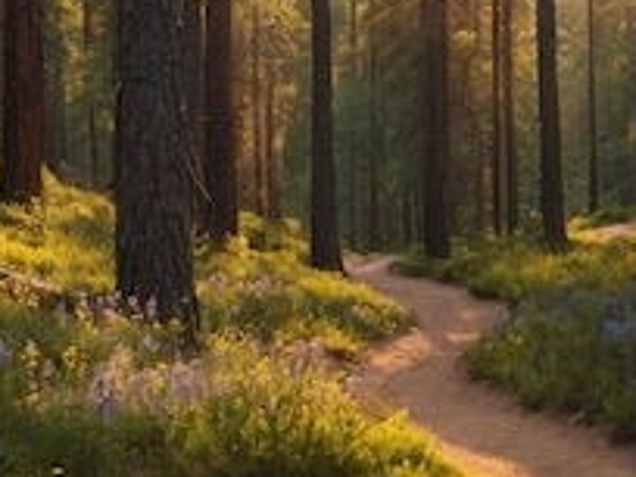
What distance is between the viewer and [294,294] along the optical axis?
14.7 metres

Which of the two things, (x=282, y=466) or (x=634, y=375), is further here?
(x=634, y=375)

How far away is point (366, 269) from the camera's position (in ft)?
92.3

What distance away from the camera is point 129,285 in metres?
9.67

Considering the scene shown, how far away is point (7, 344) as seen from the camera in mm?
7321

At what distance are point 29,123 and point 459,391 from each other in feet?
32.4

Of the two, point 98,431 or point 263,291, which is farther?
point 263,291

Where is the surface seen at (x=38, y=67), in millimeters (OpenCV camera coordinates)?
(-4403, -2731, 17353)

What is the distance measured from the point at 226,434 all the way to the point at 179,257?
4.46 meters

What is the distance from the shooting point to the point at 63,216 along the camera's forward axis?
18.0 m

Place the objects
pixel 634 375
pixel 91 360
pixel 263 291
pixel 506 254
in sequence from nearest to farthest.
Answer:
pixel 91 360 < pixel 634 375 < pixel 263 291 < pixel 506 254

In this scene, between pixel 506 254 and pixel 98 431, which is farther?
pixel 506 254

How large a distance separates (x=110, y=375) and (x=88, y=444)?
3.00 feet

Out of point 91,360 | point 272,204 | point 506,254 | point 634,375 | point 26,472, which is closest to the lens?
point 26,472

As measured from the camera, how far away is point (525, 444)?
845 centimetres

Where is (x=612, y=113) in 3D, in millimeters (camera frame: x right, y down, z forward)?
(16219, -6841, 56444)

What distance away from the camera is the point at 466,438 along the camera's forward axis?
8.81m

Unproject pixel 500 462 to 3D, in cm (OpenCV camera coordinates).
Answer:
(140, 172, 789)

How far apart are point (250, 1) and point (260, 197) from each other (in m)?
9.57

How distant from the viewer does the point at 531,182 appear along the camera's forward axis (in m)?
64.7

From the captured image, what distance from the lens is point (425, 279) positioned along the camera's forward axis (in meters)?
23.5

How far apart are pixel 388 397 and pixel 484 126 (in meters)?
44.1

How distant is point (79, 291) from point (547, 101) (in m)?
12.2
